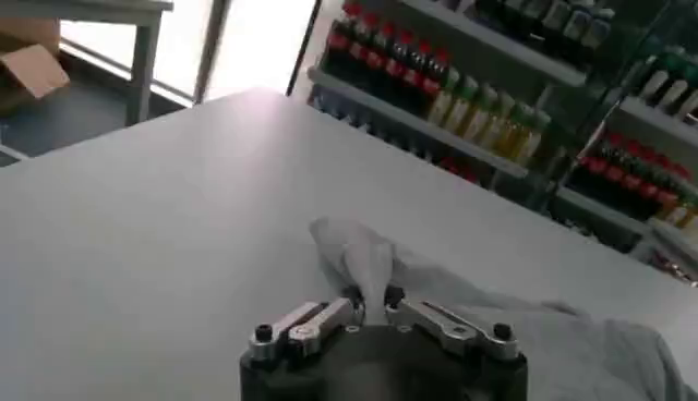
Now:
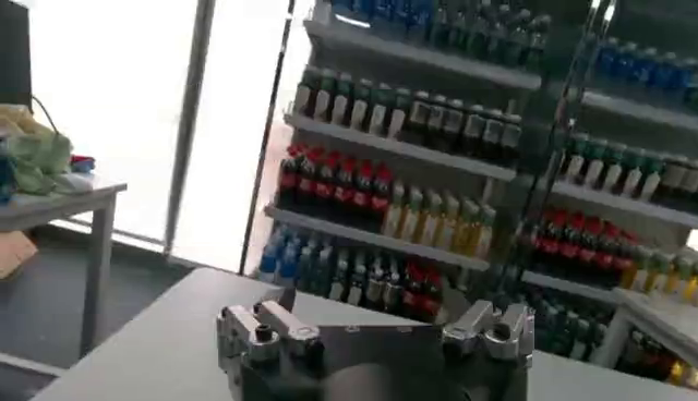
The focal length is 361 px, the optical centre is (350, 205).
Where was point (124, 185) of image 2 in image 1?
[170, 5]
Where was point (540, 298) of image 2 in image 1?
[566, 216]
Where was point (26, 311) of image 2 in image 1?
[63, 135]
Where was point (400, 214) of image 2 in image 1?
[450, 101]
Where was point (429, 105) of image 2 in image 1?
out of view
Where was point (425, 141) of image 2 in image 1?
[497, 23]
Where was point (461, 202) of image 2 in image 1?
[516, 101]
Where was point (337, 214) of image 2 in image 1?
[384, 89]
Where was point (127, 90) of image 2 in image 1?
out of view
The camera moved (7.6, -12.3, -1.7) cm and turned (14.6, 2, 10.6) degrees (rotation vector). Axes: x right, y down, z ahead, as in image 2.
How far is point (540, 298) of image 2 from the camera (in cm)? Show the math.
Same point in image 1: (566, 216)
Lens distortion: small
Without the rotation = (566, 216) rotated by (-14.6, -2, -10.6) degrees = (562, 269)
Shift in y = 269 − 298 = -29 px
Pixels from centre = 269 − 205 = 64 px
Depth = (focal length × move down − pixels from centre × move ahead) ÷ shift = (361 × (-12.3) − 64 × (-1.7)) ÷ (-29) = (-4440.3 − (-108.8)) ÷ (-29) = -4331.5 ÷ (-29) = 149.4 cm
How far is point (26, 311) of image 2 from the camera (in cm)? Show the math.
Same point in image 1: (63, 135)
Lens distortion: small
Without the rotation = (63, 135) rotated by (-14.6, -2, -10.6) degrees = (42, 283)
Shift in y = 283 − 311 = -28 px
Pixels from centre = 283 − 205 = 78 px
Depth = (focal length × move down − pixels from centre × move ahead) ÷ shift = (361 × (-12.3) − 78 × (-1.7)) ÷ (-28) = (-4440.3 − (-132.6)) ÷ (-28) = -4307.7 ÷ (-28) = 153.8 cm
